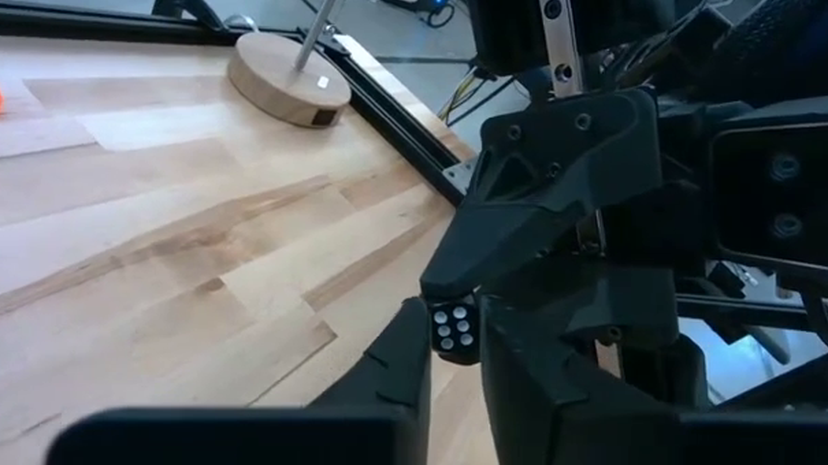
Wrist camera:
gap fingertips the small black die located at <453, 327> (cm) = 0.4
